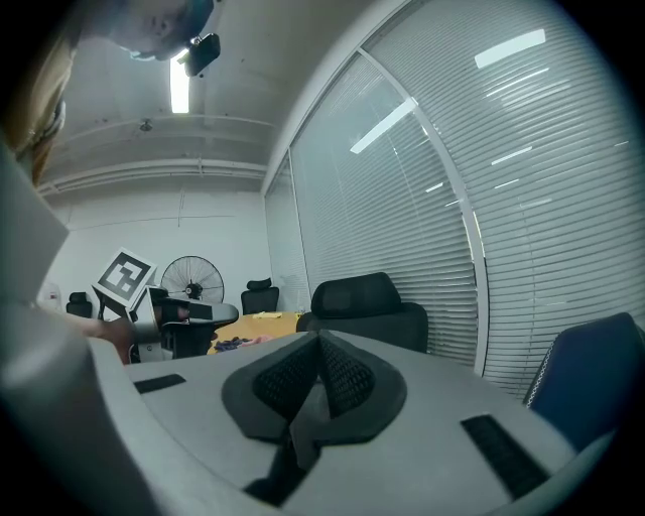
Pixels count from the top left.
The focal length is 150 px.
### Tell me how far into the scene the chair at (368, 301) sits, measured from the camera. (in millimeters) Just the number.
550

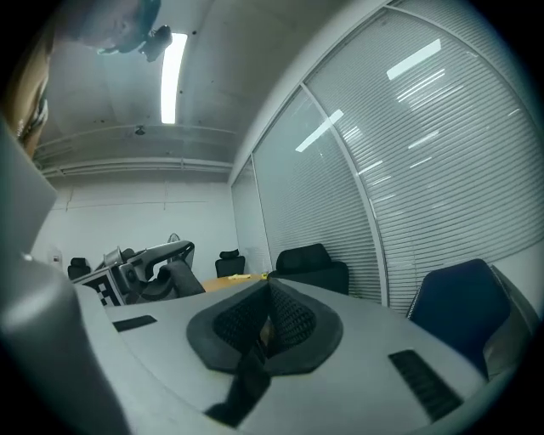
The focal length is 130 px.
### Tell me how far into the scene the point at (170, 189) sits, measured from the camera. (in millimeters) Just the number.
2116

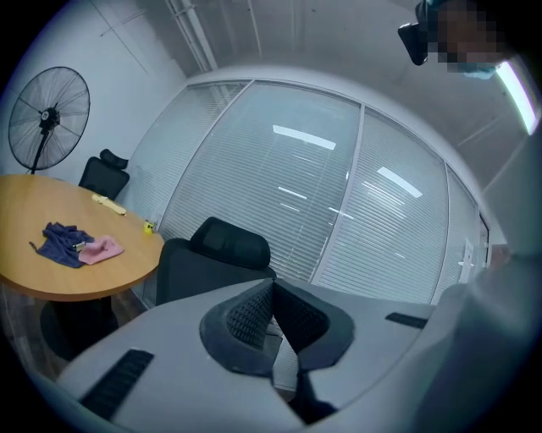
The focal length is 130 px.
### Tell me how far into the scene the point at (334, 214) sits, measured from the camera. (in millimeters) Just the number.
668

